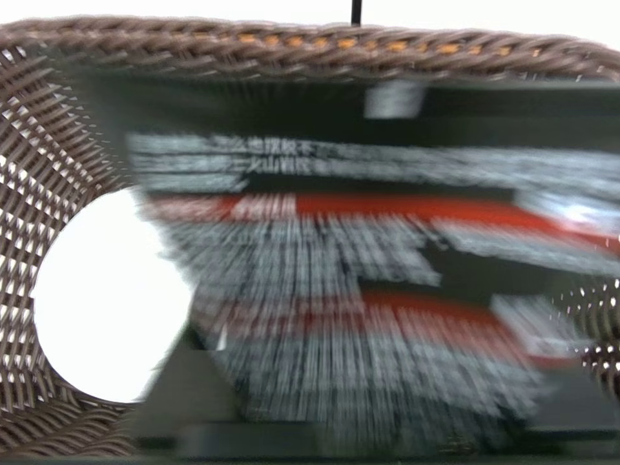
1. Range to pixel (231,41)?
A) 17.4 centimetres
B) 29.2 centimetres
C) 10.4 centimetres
A) 17.4 centimetres
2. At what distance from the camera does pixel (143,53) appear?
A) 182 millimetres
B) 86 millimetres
A) 182 millimetres
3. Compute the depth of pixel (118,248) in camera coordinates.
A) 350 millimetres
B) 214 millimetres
B) 214 millimetres
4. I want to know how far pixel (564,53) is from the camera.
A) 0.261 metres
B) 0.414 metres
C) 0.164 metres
C) 0.164 metres
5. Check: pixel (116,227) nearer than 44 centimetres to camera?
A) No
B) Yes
B) Yes
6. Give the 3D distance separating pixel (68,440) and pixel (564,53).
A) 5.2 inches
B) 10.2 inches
B) 10.2 inches
